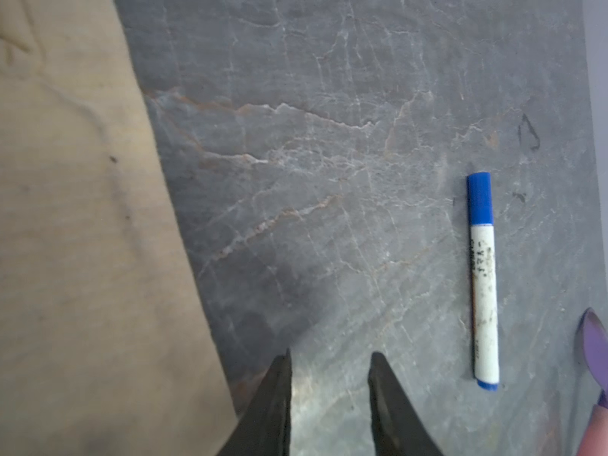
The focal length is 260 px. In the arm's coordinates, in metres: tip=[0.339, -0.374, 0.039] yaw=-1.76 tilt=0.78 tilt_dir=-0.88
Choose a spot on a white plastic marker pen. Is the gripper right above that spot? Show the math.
White plastic marker pen: pixel (480, 179)
Where the gripper would land: (298, 355)
Error right in the picture ≈ 0.134 m
Error up in the picture ≈ 0.088 m
Picture right, in the arm's axes = (cos(yaw), sin(yaw)) = (cos(-1.76), sin(-1.76)) = (-0.188, -0.982)
Picture up, in the arm's axes = (-sin(yaw), cos(yaw)) = (0.982, -0.188)
Move = error right × picture right + error up × picture up = 0.134 × (-0.188, -0.982) + 0.088 × (0.982, -0.188) = (0.061, -0.148) m
New position = tip + move = (0.339, -0.374) + (0.061, -0.148) = (0.400, -0.522) m
Length of the move = √(0.061² + (-0.148)²) = 0.160 m
Lined up (within 0.02 m)? 0.160 ≥ 0.02, so no
